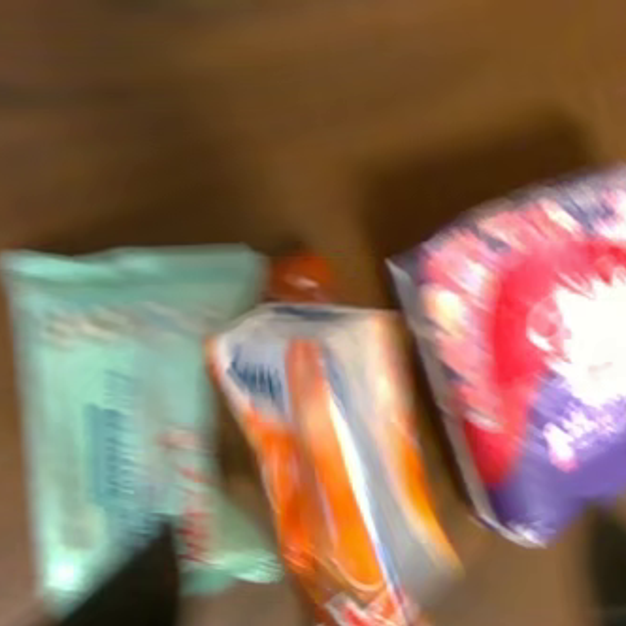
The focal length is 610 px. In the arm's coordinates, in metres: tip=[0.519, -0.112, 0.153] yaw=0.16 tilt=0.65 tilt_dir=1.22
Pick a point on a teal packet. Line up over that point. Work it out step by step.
Teal packet: at (117, 310)
Spot straight below the gripper: (233, 473)
Offset right in the picture: about -0.045 m
Offset up in the picture: about 0.057 m
Picture right, in the arm's axes = (cos(yaw), sin(yaw)) = (cos(0.16), sin(0.16)) = (0.987, 0.159)
Picture up, in the arm's axes = (-sin(yaw), cos(yaw)) = (-0.159, 0.987)
Move = offset right * picture right + offset up * picture up = -0.045 * (0.987, 0.159) + 0.057 * (-0.159, 0.987) = (-0.053, 0.049) m
Goal = tip + move = (0.519, -0.112) + (-0.053, 0.049) = (0.466, -0.063) m
Distance to move = sqrt((-0.053)^2 + 0.049^2) = 0.072 m
Lined up before moving (within 0.02 m)? 0.072 >= 0.02, so no
